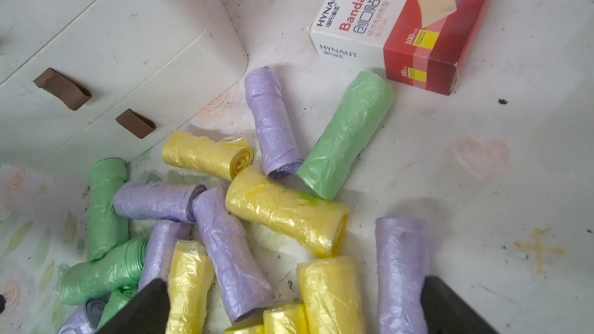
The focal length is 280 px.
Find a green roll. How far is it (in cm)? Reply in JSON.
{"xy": [366, 102], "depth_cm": 23.4}
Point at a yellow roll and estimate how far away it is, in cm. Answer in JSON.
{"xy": [327, 277], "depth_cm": 20.2}
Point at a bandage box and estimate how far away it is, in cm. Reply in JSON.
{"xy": [399, 15], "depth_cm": 23.7}
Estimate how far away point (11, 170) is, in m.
0.470
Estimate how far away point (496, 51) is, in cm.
24.0
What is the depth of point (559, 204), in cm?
19.0
